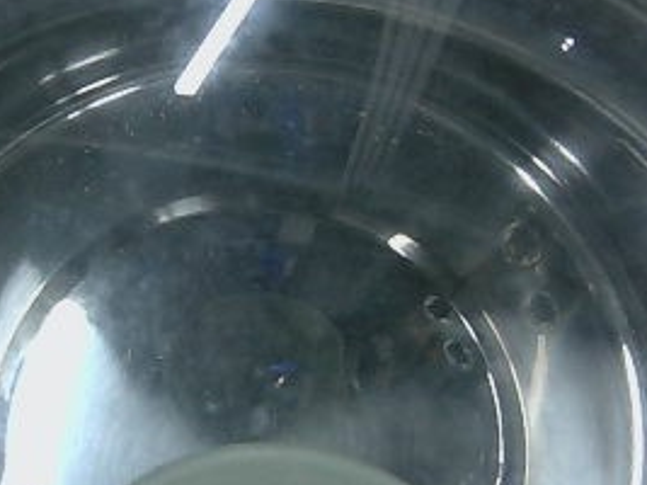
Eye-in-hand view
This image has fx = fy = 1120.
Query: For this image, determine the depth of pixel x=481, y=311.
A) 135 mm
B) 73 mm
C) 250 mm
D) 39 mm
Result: C) 250 mm
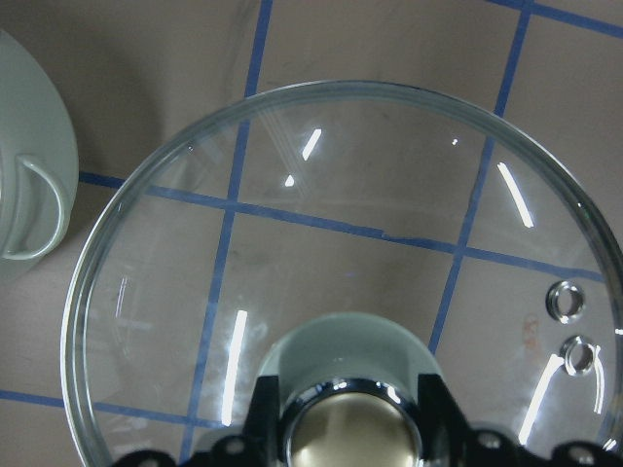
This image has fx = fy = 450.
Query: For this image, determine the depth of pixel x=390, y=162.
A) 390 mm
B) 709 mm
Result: A) 390 mm
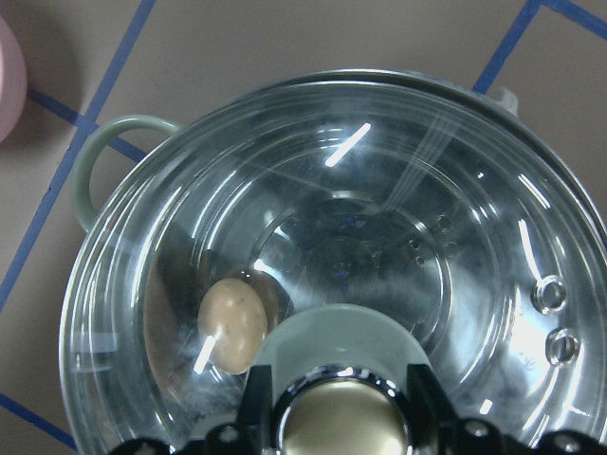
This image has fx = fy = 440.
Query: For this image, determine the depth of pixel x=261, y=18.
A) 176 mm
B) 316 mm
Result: B) 316 mm
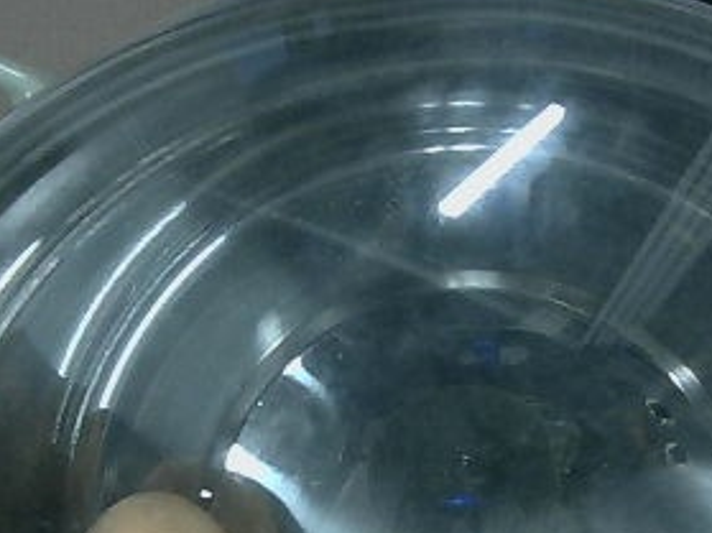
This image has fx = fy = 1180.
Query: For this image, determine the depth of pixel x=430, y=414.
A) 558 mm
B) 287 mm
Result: B) 287 mm
